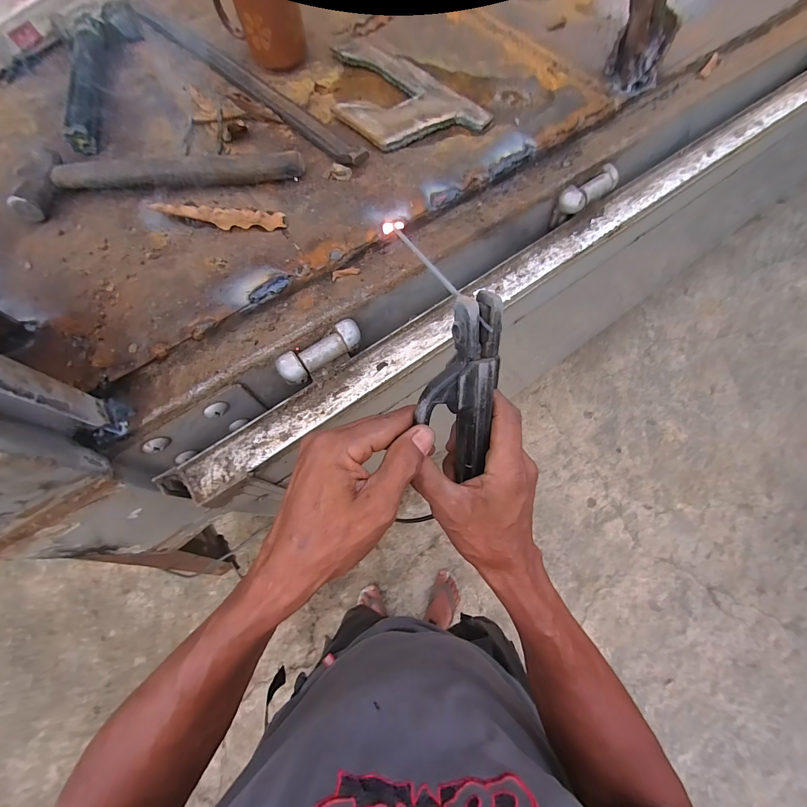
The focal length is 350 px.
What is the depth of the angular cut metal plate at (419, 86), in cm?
42.5
